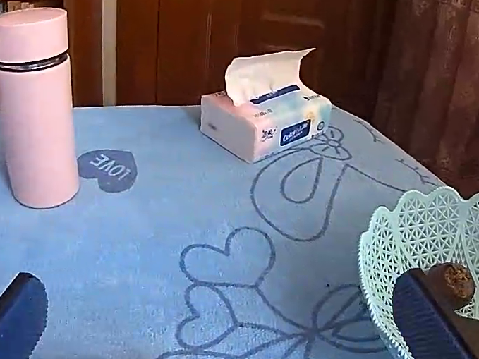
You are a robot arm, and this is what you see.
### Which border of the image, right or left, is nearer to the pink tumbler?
left

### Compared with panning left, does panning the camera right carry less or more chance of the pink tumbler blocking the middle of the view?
less

